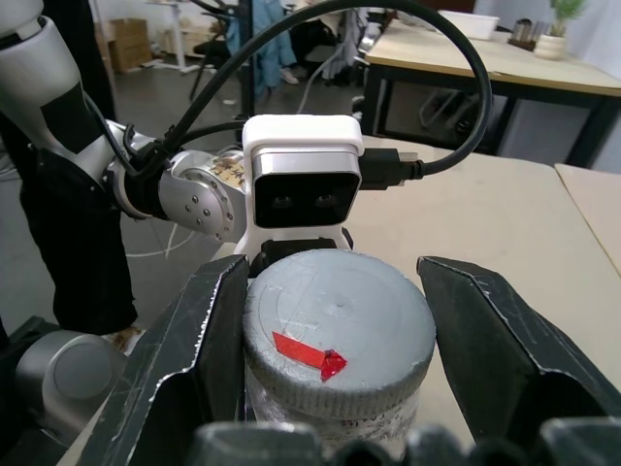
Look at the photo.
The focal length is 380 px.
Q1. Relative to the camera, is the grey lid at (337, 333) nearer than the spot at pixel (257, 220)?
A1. Yes.

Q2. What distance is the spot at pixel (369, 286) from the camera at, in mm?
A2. It's roughly 93 mm from the lens.

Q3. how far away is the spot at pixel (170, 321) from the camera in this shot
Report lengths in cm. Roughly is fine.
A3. I'd say 7 cm.

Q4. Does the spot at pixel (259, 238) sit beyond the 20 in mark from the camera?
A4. No.

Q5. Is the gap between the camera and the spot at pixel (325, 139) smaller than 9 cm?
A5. No.

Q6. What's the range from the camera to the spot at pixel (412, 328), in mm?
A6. It's about 84 mm away.

